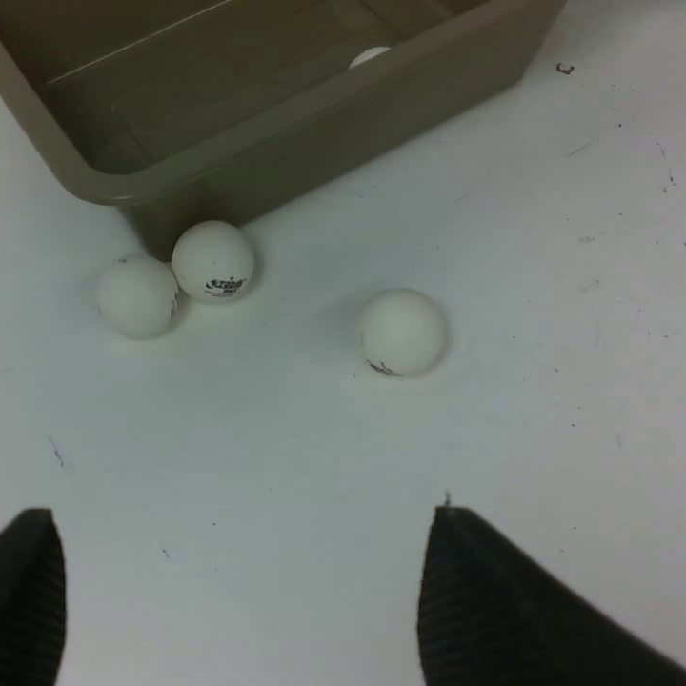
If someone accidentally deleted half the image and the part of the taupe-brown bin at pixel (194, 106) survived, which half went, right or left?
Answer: right
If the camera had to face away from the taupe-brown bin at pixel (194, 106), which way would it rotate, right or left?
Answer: right
